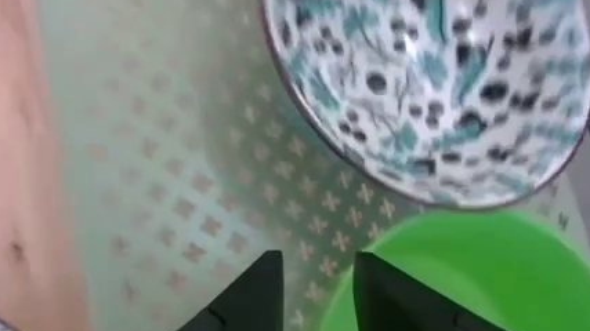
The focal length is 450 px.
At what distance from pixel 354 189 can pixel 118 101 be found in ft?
0.576

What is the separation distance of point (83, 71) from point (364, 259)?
0.848 feet

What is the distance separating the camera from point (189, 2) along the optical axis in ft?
1.077

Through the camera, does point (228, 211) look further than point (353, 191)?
No

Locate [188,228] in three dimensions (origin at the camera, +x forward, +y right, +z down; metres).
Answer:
(0.287, -0.069, 0.041)

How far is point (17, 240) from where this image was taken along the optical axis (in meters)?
0.252

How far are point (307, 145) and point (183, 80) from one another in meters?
0.099

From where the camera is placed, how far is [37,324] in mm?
245

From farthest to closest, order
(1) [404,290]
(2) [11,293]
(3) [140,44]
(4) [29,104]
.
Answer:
1. (3) [140,44]
2. (4) [29,104]
3. (2) [11,293]
4. (1) [404,290]

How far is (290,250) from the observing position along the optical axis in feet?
1.003

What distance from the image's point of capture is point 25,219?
257mm

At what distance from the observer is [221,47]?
0.327 m

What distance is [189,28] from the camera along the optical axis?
1.060ft

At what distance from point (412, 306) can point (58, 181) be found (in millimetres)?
254

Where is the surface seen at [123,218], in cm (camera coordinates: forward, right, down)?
(27.5, -10.7, 3.3)

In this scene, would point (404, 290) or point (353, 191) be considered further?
point (353, 191)

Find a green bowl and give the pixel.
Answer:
(522, 272)

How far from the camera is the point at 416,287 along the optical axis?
0.083 metres
